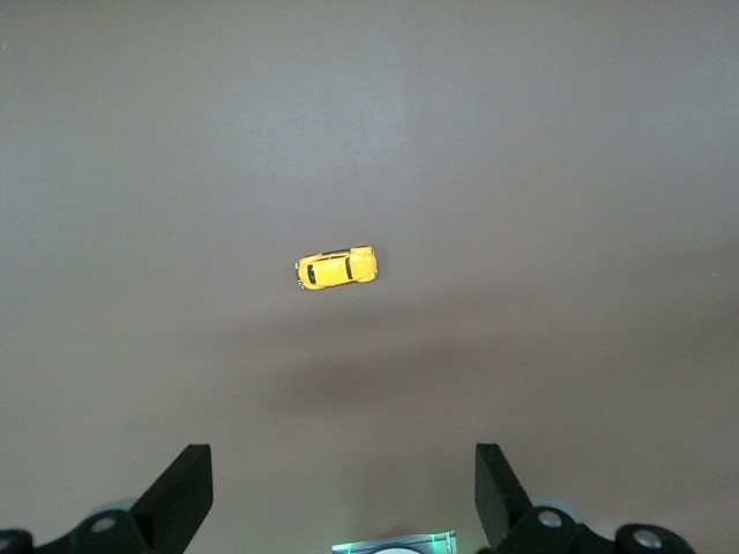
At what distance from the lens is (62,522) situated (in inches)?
26.59

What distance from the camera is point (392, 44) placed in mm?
568

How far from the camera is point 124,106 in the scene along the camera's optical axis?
1.876 feet

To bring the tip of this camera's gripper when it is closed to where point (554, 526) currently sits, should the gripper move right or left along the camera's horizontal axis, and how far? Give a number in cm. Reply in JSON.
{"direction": "right", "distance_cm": 5.1}

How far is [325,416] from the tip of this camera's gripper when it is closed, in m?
0.52

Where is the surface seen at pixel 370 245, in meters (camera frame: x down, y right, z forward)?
(-0.050, -0.004, 0.615)

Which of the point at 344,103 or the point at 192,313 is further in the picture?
the point at 192,313

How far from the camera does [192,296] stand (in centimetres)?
62.0

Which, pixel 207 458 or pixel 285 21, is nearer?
pixel 207 458

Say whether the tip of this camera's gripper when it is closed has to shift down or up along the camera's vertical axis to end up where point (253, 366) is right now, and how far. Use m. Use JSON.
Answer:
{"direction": "down", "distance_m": 0.059}

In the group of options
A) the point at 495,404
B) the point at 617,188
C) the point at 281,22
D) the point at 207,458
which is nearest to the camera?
the point at 207,458

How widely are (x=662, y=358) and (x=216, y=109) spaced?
2.367 ft

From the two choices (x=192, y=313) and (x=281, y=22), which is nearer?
(x=281, y=22)

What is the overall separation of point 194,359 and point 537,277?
1.643 ft

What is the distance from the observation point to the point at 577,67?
58.1cm

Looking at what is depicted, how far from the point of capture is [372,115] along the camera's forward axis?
0.58m

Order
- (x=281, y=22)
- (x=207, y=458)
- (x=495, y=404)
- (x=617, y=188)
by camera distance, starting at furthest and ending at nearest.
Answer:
(x=495, y=404) → (x=617, y=188) → (x=281, y=22) → (x=207, y=458)

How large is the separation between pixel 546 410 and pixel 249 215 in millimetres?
516

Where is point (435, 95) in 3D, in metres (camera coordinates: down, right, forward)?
(-0.244, 0.082, 0.581)

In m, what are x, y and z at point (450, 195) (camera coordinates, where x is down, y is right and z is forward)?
(-0.117, 0.105, 0.606)

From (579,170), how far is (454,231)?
188 mm

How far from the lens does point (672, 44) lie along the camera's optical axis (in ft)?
1.90

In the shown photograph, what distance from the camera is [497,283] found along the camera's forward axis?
0.63m

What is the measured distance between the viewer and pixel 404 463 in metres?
0.68

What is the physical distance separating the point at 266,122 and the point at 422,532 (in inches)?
25.62

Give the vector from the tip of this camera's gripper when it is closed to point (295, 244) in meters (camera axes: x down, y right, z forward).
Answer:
(-0.114, -0.096, 0.447)

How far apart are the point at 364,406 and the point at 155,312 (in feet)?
1.07
